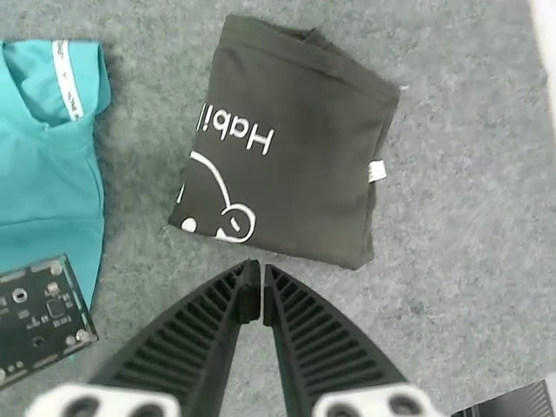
**Question:** What's the depth to the folded dark shirt seen at <287, 166>?
**Answer:** 30 cm

**Question:** What's the depth to the surface at <86, 173>?
**Answer:** 28 cm

**Question:** What's the depth to the surface at <366, 368>?
**Answer:** 9 cm

**Question:** What's the depth to the surface at <114, 183>?
**Answer:** 28 cm

**Question:** What's the depth to the surface at <413, 143>?
**Answer:** 35 cm

**Question:** What's the depth to the surface at <302, 304>?
**Answer:** 11 cm

